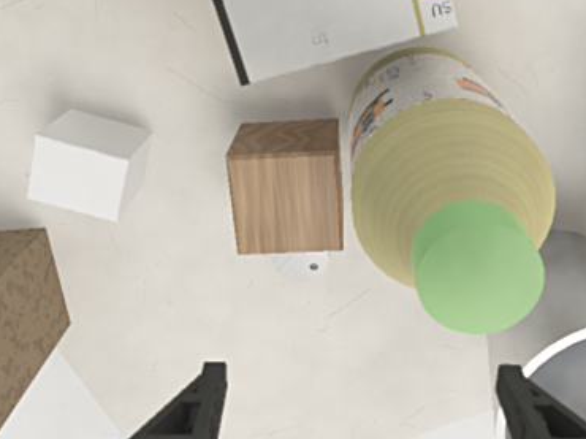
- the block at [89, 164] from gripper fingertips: 157 mm
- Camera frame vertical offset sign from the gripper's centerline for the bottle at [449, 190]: up
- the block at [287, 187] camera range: 240 mm
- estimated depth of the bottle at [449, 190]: 163 mm
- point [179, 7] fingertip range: 178 mm
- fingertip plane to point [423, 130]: 60 mm
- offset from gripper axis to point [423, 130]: 20 mm to the right; 32 mm up
